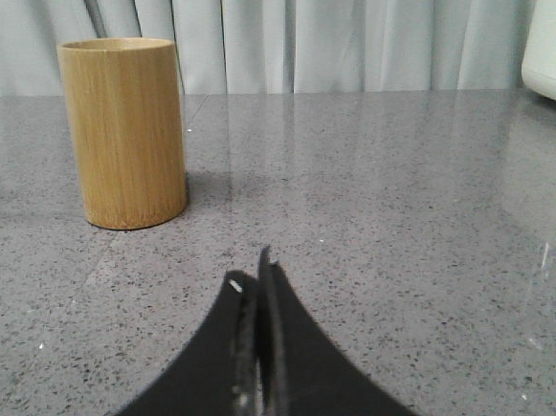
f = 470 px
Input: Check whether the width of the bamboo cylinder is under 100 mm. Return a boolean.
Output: true
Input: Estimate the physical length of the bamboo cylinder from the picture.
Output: 149 mm
